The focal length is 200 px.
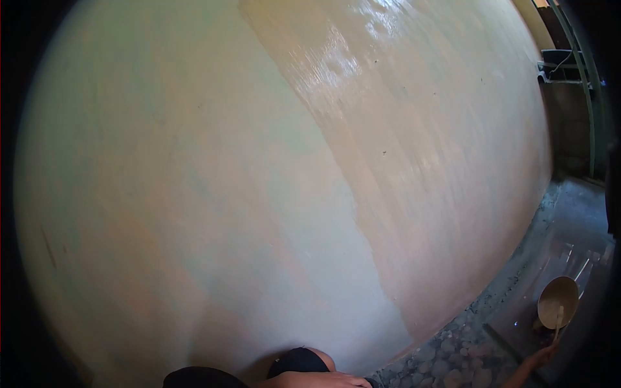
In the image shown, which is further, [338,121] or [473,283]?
[473,283]

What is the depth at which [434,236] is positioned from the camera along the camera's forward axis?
368mm

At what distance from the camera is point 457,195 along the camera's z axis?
1.179 ft

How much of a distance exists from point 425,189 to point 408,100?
0.171m

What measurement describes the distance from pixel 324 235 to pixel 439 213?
0.248 meters

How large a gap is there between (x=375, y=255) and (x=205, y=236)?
0.301m

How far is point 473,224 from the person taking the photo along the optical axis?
1.286 feet

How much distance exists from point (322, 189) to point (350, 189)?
4.6 cm

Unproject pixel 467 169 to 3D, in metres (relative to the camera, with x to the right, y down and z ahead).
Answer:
(0.334, -0.044, 0.353)

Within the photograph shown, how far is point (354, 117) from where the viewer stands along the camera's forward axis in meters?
0.294

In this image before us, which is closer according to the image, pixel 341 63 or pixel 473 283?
pixel 341 63

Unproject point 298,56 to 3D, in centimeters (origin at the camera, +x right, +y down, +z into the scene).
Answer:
(-3.1, -21.0, 26.4)

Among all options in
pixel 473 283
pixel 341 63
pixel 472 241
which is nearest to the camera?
pixel 341 63

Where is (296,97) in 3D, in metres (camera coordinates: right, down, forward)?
(-0.032, -0.138, 0.275)

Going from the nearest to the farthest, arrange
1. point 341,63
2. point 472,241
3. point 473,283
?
point 341,63
point 472,241
point 473,283

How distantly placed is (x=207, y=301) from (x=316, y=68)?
45.7 centimetres

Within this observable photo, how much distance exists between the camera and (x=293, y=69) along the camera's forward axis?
0.873 feet

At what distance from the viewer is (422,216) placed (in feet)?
1.154

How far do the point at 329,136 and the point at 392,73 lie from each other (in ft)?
0.565

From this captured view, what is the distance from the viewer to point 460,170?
34.9 centimetres

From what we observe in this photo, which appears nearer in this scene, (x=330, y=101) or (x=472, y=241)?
(x=330, y=101)

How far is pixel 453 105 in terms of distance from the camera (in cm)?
32.4

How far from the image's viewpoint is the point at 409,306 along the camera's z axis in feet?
1.338
